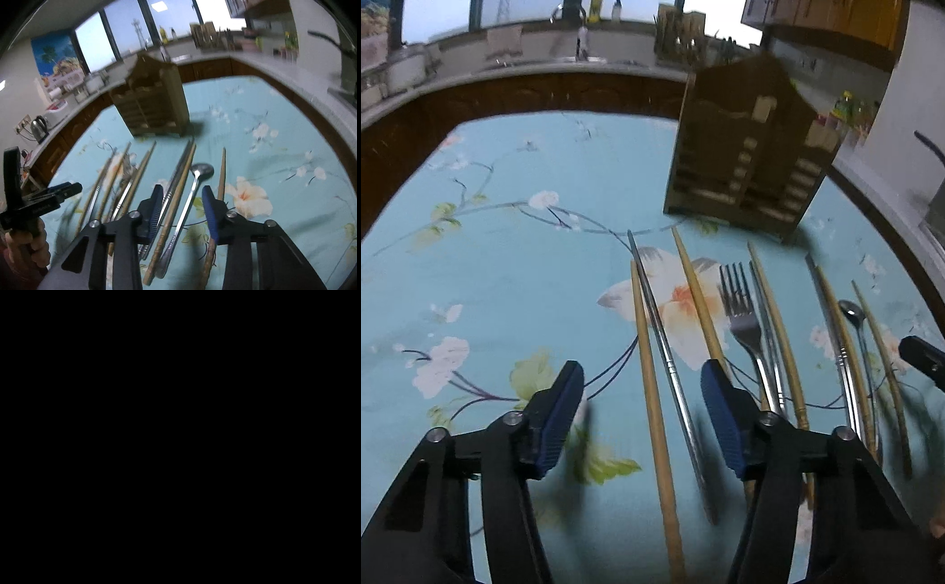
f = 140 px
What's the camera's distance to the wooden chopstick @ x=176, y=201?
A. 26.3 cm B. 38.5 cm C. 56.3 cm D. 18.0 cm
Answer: D
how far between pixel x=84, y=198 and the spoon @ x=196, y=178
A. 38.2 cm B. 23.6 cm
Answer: B
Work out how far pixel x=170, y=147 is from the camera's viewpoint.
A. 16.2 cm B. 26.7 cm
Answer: B
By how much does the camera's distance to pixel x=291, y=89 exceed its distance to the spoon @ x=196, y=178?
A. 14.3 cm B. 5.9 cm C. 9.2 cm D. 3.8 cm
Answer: C
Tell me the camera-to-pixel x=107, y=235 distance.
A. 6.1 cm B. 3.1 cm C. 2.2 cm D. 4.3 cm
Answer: A
